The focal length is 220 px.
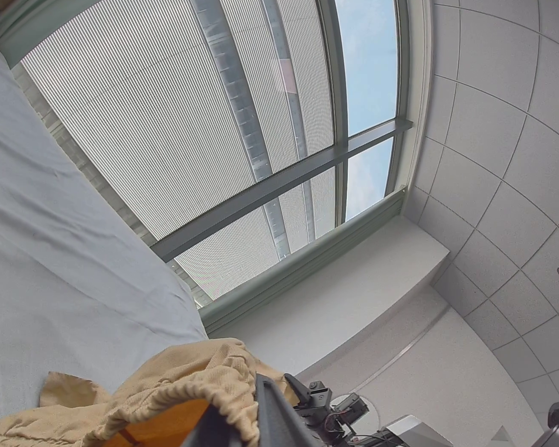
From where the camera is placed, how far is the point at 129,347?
46.1 cm

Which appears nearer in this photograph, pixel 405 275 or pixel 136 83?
pixel 136 83

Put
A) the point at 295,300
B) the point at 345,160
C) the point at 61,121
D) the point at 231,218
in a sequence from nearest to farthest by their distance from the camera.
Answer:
the point at 61,121, the point at 231,218, the point at 345,160, the point at 295,300

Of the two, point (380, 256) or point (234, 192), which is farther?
point (380, 256)

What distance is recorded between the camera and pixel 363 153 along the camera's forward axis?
2.013 m

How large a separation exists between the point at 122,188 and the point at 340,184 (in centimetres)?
171.6

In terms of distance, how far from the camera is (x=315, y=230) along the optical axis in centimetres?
217.9

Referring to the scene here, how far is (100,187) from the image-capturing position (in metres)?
0.969

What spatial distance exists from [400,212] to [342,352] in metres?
1.853

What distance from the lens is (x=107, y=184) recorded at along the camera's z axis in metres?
0.991

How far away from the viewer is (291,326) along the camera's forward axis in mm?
1963

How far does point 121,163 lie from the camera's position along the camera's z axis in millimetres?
993

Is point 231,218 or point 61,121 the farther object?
point 231,218

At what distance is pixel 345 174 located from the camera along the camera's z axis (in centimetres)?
196.3

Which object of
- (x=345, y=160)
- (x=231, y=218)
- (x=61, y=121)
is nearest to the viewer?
(x=61, y=121)

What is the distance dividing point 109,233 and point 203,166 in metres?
0.723

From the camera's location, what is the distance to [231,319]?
1.933 metres

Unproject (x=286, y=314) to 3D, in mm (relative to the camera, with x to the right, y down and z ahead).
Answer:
(81, 886, 2053)

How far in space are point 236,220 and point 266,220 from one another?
27.1cm

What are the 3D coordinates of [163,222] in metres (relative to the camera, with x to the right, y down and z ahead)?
(-0.757, -0.029, 1.334)

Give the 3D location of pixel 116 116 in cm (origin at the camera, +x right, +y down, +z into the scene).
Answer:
(-76.2, -56.5, 86.7)

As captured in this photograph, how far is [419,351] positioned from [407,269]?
1044 millimetres

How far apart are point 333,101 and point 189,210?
4.324 feet
